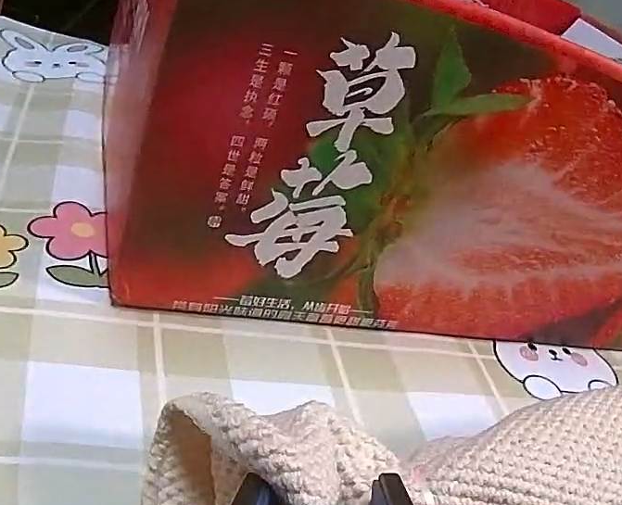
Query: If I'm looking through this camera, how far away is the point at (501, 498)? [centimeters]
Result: Roughly 15.6 cm.
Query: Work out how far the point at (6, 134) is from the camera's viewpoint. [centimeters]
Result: About 30.5 cm.
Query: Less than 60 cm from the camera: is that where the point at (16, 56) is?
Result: Yep
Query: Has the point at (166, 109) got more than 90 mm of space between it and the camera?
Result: Yep
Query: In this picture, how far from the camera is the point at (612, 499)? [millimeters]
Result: Looks like 163 mm.
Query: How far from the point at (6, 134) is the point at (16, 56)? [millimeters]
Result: Close to 110 mm.
